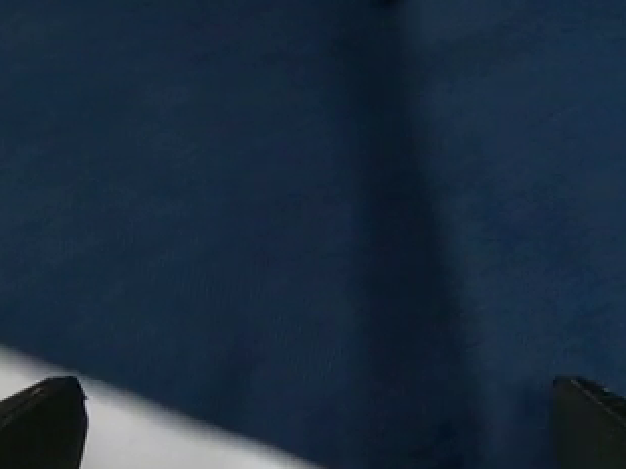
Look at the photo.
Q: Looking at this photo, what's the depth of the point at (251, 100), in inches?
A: About 9.3 in from the camera.
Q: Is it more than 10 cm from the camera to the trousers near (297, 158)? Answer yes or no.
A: yes
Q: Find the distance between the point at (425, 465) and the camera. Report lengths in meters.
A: Close to 0.231 m.
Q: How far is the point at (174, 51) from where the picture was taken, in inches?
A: Roughly 9.5 in from the viewpoint.
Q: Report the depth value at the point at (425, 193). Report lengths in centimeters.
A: Looks like 23.3 cm.
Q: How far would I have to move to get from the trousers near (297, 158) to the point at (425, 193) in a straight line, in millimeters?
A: approx 39 mm
